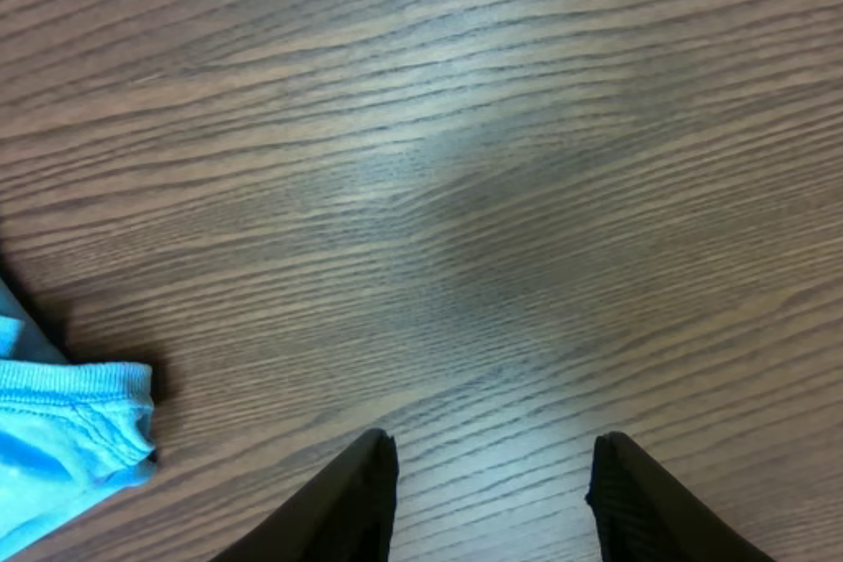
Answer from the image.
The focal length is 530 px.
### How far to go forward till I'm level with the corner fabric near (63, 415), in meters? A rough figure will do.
Still 0.11 m.

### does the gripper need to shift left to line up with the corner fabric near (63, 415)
yes

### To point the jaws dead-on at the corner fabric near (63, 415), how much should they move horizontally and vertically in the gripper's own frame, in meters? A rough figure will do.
The gripper should go 0.19 m to the left and 0.09 m down.

